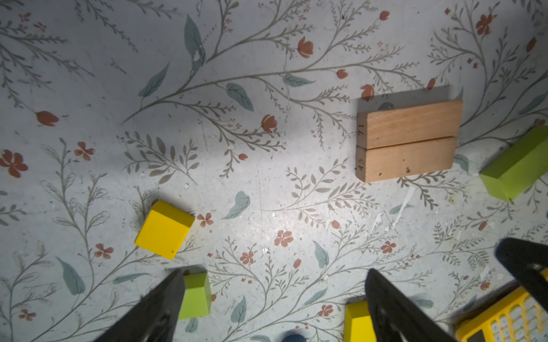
Question: In the end effector frame, what up/down move lines me up with the yellow block located at (358, 323)? A rough figure will do. Tell me briefly.
Answer: Roughly 12 centimeters down.

Question: is the yellow block located at (358, 323) left of the jaws
(yes/no)
Answer: no

Question: Find the offset of the lime-green cube located at (197, 299) from the fingertip point, expressed in the gripper frame. A rough figure will do. Use a full sentence.
Answer: The lime-green cube located at (197, 299) is 6 centimeters to the left, 7 centimeters down and 4 centimeters forward.

Question: Give the depth of the yellow block located at (358, 323) relative to the camera. A rough figure will do. Tell me briefly.
Answer: I'd say 19 centimeters.

Question: what's the side-to-side gap from the fingers to the yellow cube located at (166, 227)
A rough figure will do. Tell me briefly.
Answer: Best guess: 8 centimeters to the left.

